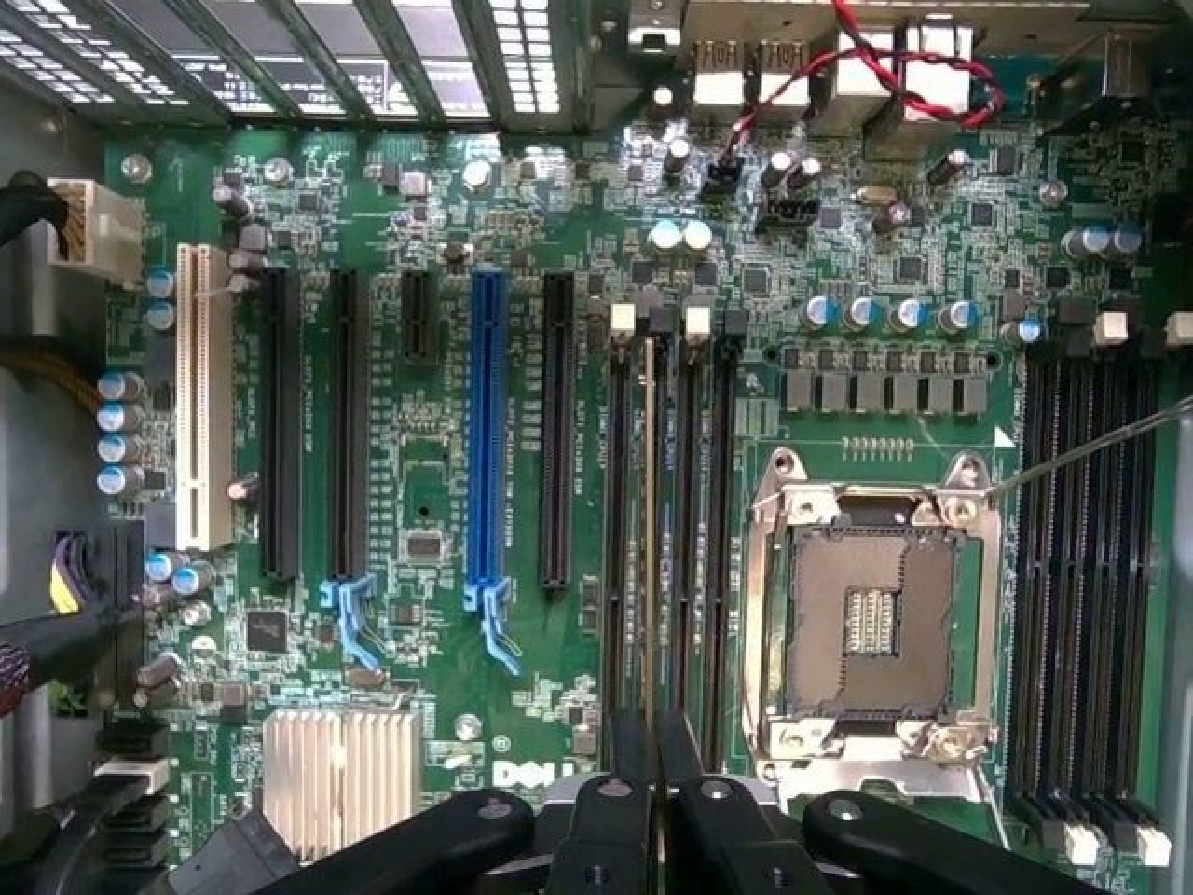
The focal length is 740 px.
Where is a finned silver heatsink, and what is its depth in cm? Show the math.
Pixel: (342, 772)
Endpoints: (263, 784), (420, 784)
Size in pixels = 420 - 263 = 157 px
Actual size ≈ 4.6 cm
Distance from the camera = focal length · actual size / size in pixels = 740 · 4.6 / 157 = 21.7 cm
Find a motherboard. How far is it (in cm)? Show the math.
Pixel: (507, 439)
Endpoints: (102, 445), (1170, 479)
Size in pixels = √((1170 - 102)² + (479 - 445)²) = 1069 px
Actual size ≈ 31.8 cm
Distance from the camera = focal length · actual size / size in pixels = 740 · 31.8 / 1069 = 22.0 cm
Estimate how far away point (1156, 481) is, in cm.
22.1
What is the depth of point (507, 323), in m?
0.218
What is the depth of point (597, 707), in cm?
22.4
